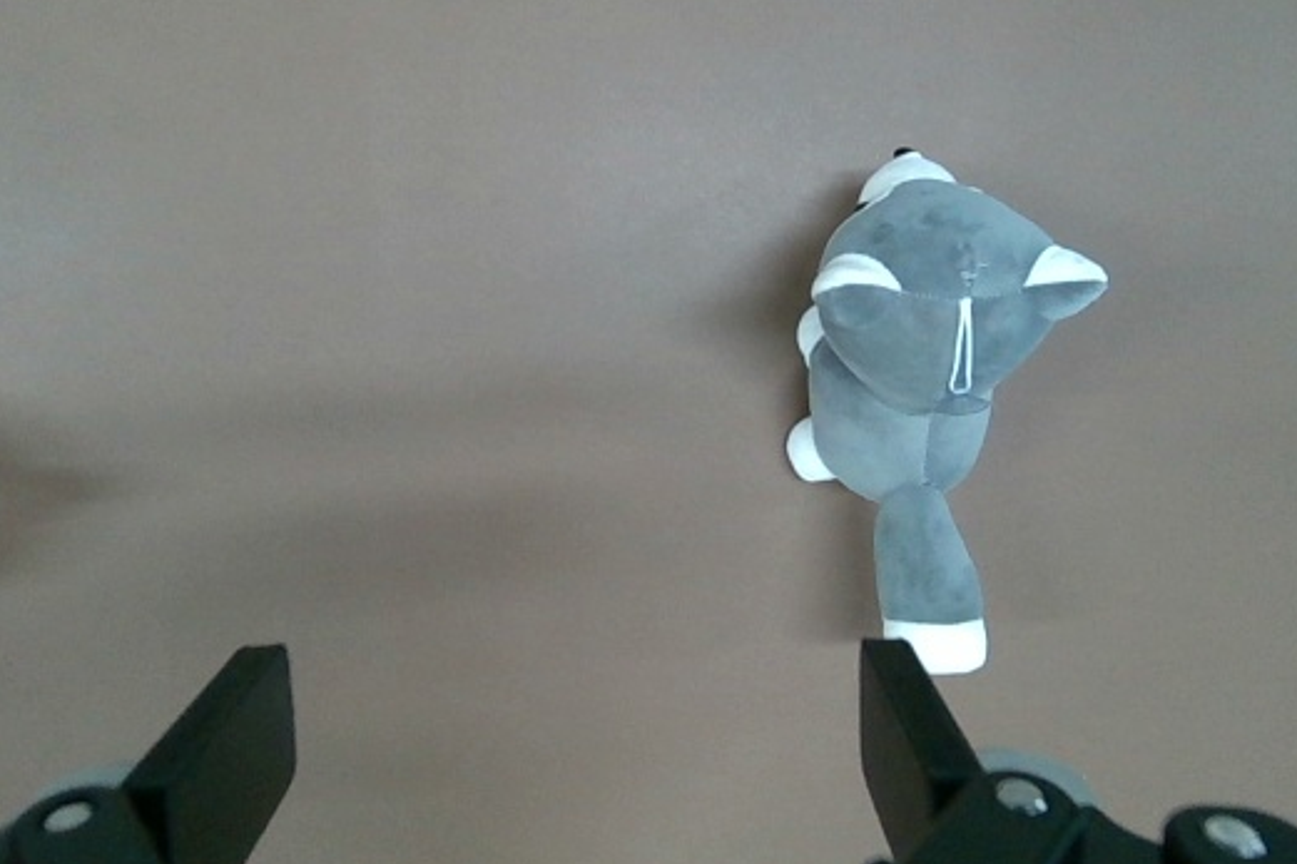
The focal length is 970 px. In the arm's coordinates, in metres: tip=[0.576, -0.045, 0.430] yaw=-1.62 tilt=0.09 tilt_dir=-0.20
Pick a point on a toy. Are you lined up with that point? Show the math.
Toy: pixel (937, 290)
Going straight down, the gripper lands at: (608, 381)
Gap right in the picture ≈ 0.155 m
Gap up in the picture ≈ 0.056 m
Picture right, in the arm's axes = (cos(yaw), sin(yaw)) = (cos(-1.62), sin(-1.62)) = (-0.049, -0.999)
Picture up, in the arm's axes = (-sin(yaw), cos(yaw)) = (0.999, -0.049)
Move = gap right · picture right + gap up · picture up = 0.155 · (-0.049, -0.999) + 0.056 · (0.999, -0.049) = (0.048, -0.158) m
Goal = tip + move = (0.576, -0.045) + (0.048, -0.158) = (0.624, -0.203) m
Distance to move = √(0.048² + (-0.158)²) = 0.165 m
Lined up (within 0.02 m)? 0.165 ≥ 0.02, so no
